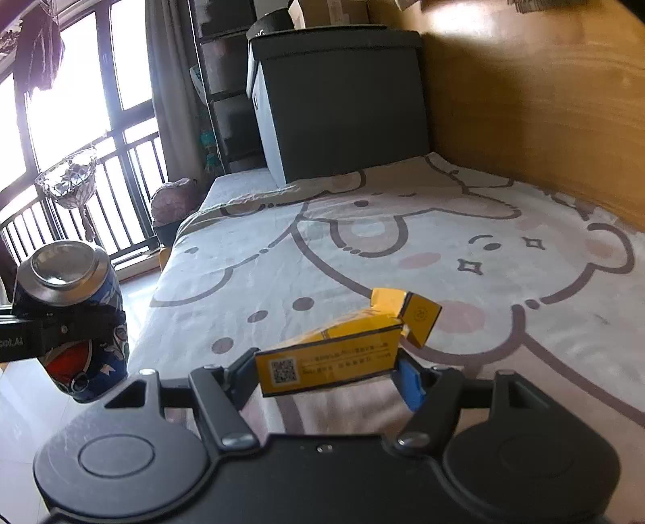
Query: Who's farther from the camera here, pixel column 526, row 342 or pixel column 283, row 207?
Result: pixel column 283, row 207
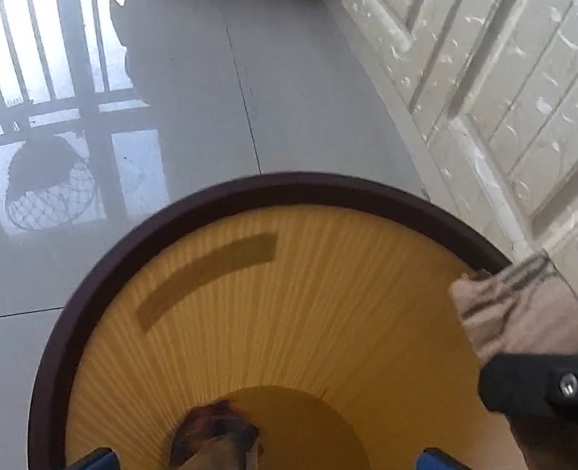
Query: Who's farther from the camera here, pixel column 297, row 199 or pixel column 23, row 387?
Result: pixel column 23, row 387
